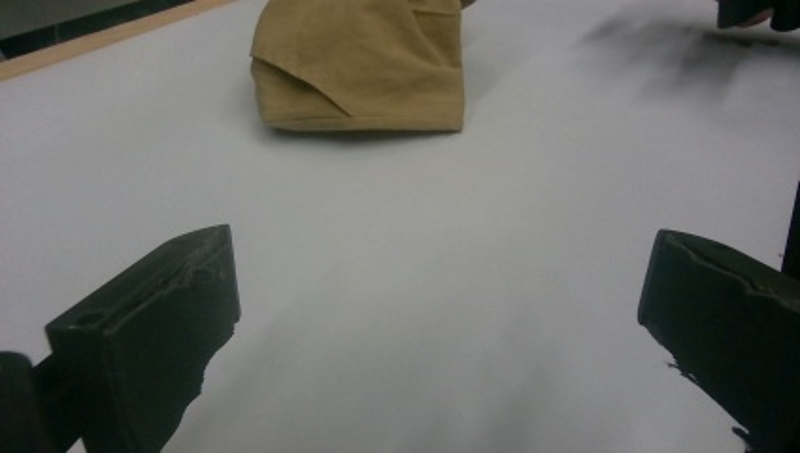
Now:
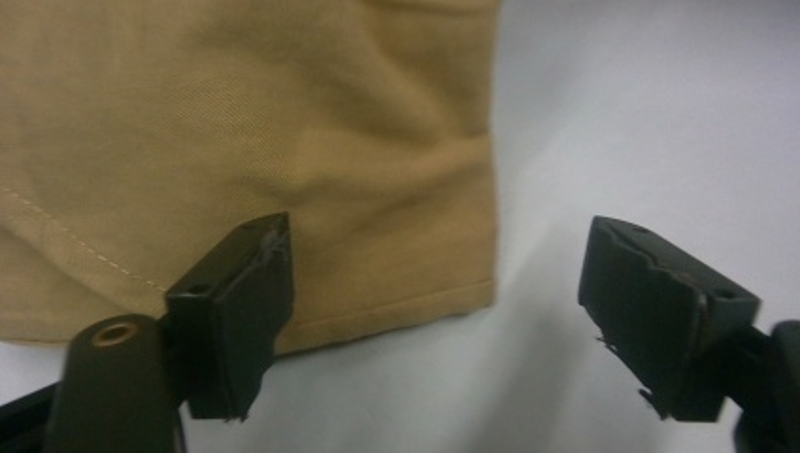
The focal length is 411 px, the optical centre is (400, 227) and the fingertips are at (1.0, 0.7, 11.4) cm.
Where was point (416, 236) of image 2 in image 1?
[434, 96]
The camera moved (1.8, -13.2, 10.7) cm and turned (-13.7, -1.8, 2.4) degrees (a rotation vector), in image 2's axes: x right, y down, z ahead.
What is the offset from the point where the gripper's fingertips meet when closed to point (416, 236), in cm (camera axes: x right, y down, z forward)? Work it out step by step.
In image 1: (434, 96)
Lens distortion: small
Without the rotation = (434, 96) rotated by (13.7, 1.8, -2.4) degrees = (443, -26)
Shift in y = -26 - 236 = -262 px
Pixels from centre = -26 - 227 = -253 px
Depth = (focal length * move down - pixels from centre * move ahead) / shift = (411 * (-13.2) - (-253) * 10.7) / (-262) = (-5425.2 - (-2707.1)) / (-262) = -2718.1 / (-262) = 10.4 cm
Right of the camera = (x - centre x) * depth / focal length = (416 - 400) * 10.4 / 411 = 0.4 cm
Down from the camera = (y - centre y) * depth / focal length = (236 - 227) * 10.4 / 411 = 0.2 cm
Offset = (right, down, depth) - fingertips = (0.4, 0.2, 10.4) - (1.0, 0.7, 11.4) = (-0.6, -0.5, -1.0) cm
If I closed now, would that point be between the fingertips? yes
